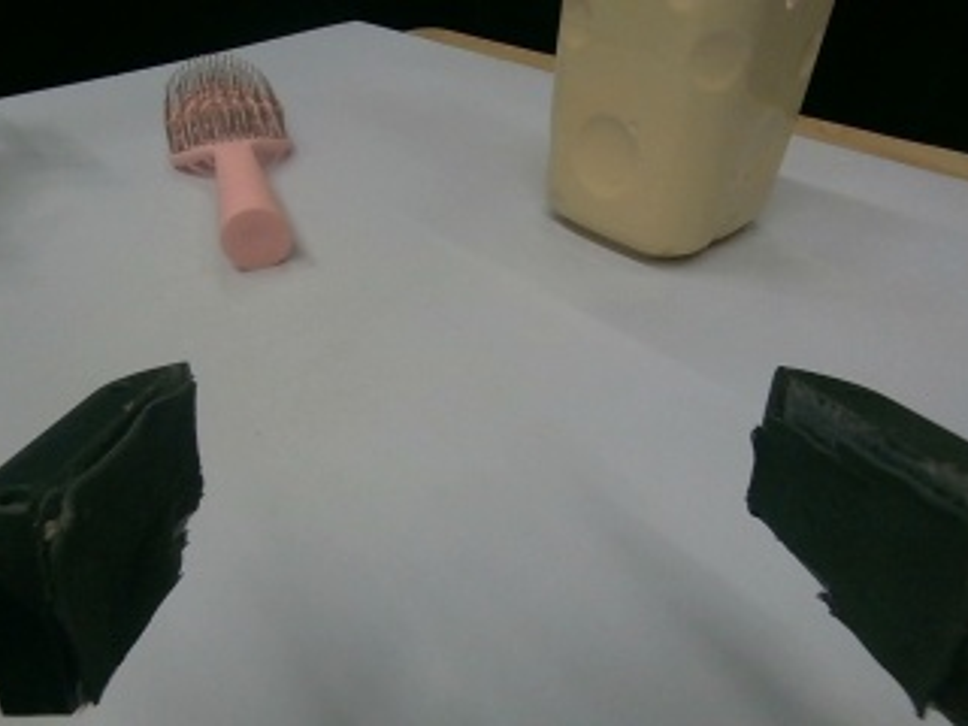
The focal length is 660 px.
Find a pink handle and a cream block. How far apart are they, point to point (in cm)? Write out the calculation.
Pink handle: at (255, 228), depth ≈ 28.3 cm
Cream block: at (682, 71), depth ≈ 23.0 cm
Offset in the image plane ≈ 16.8 cm
Depth offset = 28.3 − 23.0 = 5.3 cm
Total distance = √(offset in the image plane² + depth offset²) = √(16.8² + 5.3²) = 17.6 cm
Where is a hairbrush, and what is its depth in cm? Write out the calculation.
Position in the image: (222, 113)
Edges: (173, 161), (276, 161)
Apparent size = 276 − 173 = 103 px
Physical size ≈ 5.9 cm
Depth = focal length × physical size / apparent size = 660 × 5.9 / 103 = 37.8 cm
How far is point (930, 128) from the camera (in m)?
1.44
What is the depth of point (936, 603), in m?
0.06
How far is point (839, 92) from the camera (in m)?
1.62
